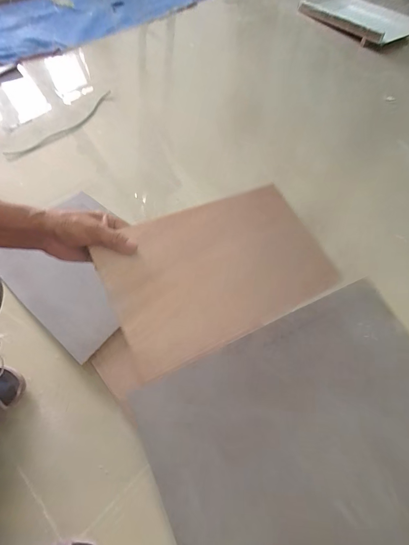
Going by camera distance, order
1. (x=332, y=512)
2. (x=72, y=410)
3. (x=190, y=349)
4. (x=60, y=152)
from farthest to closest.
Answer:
(x=60, y=152)
(x=72, y=410)
(x=332, y=512)
(x=190, y=349)

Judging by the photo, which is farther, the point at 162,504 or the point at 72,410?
the point at 72,410

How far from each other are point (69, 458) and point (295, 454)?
36.6 centimetres

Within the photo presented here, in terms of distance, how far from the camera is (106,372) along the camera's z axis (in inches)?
20.93

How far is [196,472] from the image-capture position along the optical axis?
0.469 m

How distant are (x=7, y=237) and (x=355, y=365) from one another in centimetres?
59.2

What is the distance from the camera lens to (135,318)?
0.369 metres

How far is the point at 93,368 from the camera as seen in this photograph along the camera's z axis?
1.761 ft

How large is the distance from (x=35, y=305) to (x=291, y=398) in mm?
515

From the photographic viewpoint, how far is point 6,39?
3.353 feet

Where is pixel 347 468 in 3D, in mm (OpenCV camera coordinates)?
(229, 314, 473)

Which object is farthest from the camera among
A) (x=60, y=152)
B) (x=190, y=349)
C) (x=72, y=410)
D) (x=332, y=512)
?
(x=60, y=152)

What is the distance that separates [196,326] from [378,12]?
1.754m

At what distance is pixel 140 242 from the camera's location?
1.363ft

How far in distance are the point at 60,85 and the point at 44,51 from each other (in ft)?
0.374

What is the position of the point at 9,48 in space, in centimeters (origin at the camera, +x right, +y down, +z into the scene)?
(-66.4, -76.3, 100.5)

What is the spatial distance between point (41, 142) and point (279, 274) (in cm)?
81.3

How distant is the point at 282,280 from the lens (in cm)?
43.3

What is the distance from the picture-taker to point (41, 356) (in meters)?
0.553

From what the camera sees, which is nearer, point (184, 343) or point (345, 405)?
point (184, 343)

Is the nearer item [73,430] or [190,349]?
[190,349]

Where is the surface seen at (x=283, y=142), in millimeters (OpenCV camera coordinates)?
(308, -506, 1149)

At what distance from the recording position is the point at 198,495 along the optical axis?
0.457 metres
